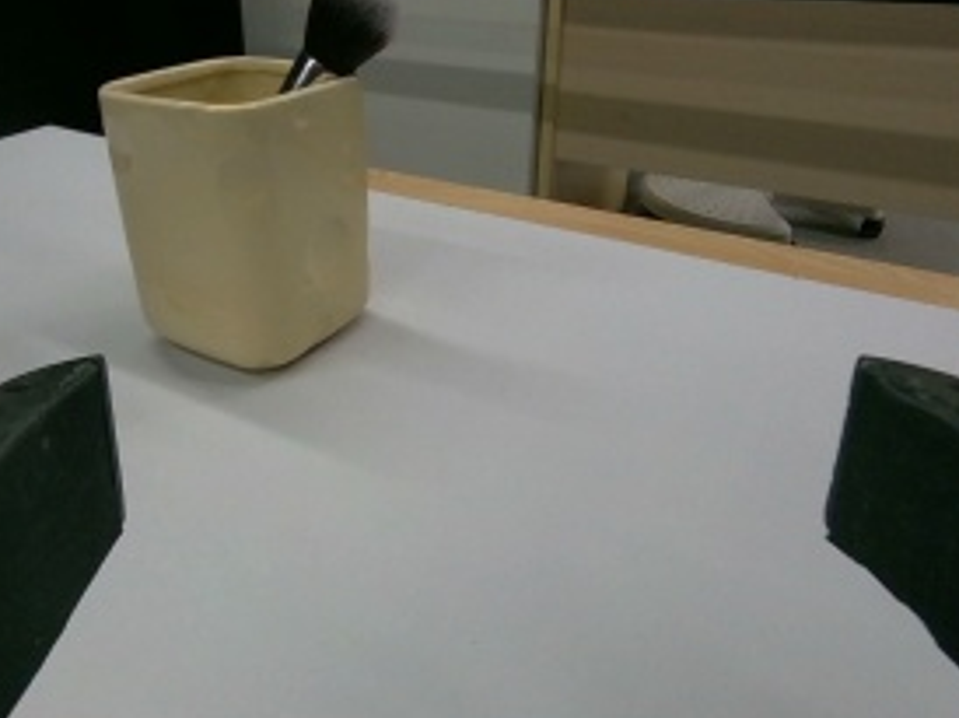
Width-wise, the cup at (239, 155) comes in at 98 millimetres.
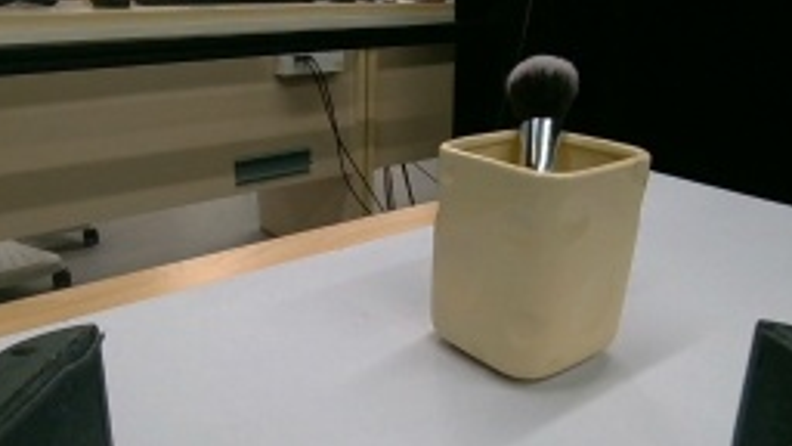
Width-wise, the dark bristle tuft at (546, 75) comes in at 35 millimetres.
